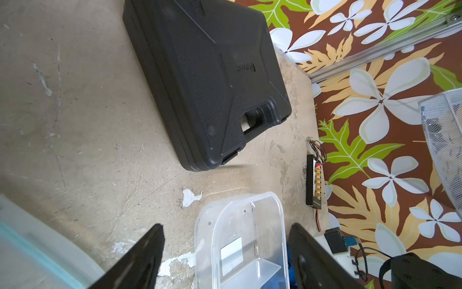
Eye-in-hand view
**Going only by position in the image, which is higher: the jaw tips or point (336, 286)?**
the jaw tips

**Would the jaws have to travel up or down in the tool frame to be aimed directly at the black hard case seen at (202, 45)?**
up

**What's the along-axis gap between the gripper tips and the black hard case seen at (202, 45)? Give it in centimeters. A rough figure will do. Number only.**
14

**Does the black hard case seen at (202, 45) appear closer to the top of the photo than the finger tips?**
yes

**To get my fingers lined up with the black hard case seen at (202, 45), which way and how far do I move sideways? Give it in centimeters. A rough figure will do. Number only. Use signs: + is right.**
-3

